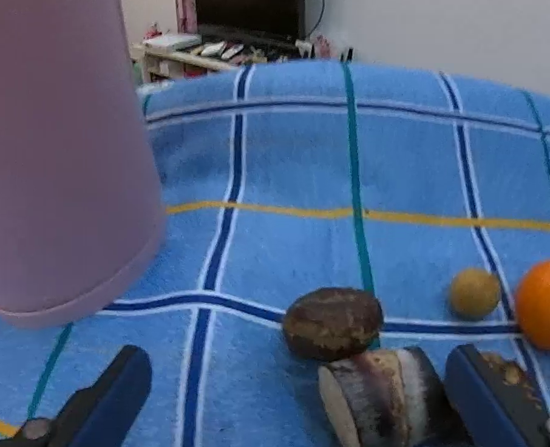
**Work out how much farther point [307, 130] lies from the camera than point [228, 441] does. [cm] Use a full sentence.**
Along the depth axis, point [307, 130] lies beyond point [228, 441] by 12.6 cm.

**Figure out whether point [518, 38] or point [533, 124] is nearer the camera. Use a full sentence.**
Between point [533, 124] and point [518, 38], the lens is nearest to point [533, 124].

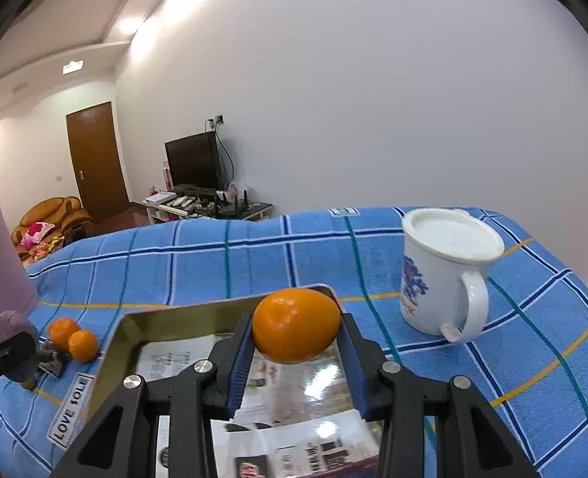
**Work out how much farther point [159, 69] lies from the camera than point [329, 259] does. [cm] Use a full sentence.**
Along the depth axis, point [159, 69] lies beyond point [329, 259] by 157.7 cm.

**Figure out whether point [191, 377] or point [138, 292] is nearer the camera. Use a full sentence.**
Between point [138, 292] and point [191, 377], the lens is nearest to point [191, 377].

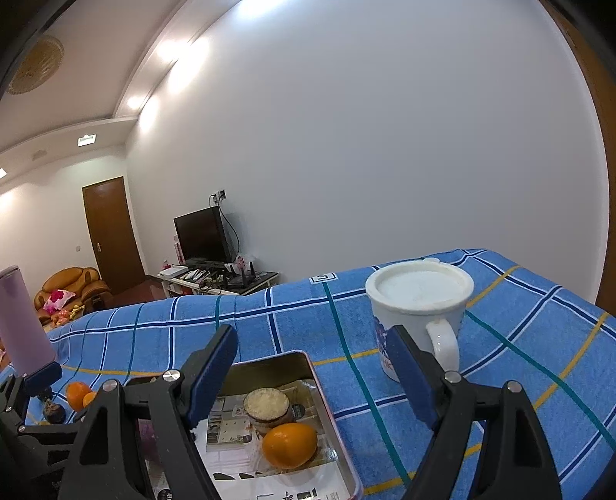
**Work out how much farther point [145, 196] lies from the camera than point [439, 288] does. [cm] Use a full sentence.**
Along the depth axis, point [145, 196] lies beyond point [439, 288] by 258.8 cm.

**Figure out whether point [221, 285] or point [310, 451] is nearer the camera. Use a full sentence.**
Between point [310, 451] and point [221, 285], the lens is nearest to point [310, 451].

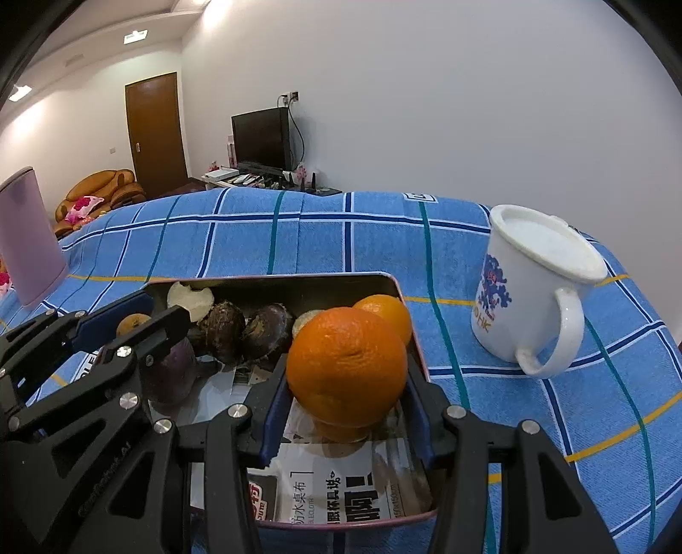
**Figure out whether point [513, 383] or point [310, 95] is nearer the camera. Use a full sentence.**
Between point [310, 95] and point [513, 383], the lens is nearest to point [513, 383].

